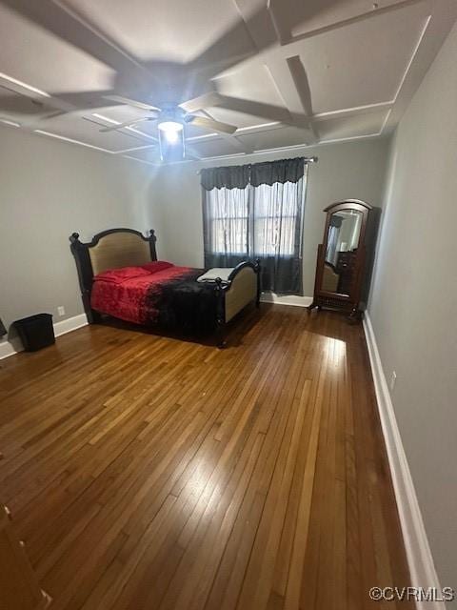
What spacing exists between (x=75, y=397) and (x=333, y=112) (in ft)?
12.3

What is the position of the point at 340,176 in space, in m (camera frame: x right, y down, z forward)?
(1.68, -1.92, 3.75)

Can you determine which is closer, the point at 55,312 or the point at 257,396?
the point at 257,396

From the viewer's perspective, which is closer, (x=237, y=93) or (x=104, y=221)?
(x=237, y=93)

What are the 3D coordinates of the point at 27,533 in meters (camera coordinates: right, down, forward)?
(-1.00, 1.14, 1.25)

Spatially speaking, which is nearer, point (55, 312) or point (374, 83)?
point (374, 83)

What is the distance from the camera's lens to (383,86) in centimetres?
206

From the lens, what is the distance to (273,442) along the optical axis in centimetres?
174

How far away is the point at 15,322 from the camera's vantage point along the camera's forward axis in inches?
118

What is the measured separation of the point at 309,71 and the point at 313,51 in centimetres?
24

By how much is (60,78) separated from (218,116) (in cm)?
144

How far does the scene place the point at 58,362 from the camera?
2797 mm

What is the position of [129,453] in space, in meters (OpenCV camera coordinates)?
(-0.67, 0.99, 1.68)

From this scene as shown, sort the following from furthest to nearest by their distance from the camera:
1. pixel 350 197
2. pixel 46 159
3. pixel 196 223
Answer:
1. pixel 196 223
2. pixel 350 197
3. pixel 46 159

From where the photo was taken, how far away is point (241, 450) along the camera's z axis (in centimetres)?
168

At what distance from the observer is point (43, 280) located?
129 inches

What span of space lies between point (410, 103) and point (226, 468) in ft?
11.2

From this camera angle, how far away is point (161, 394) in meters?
2.26

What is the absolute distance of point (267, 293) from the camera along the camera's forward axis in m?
4.62

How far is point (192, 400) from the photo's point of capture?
2.16 meters

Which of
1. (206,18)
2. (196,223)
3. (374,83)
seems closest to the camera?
(206,18)

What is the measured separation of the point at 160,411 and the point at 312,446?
1.19 meters

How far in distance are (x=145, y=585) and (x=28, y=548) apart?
607 mm
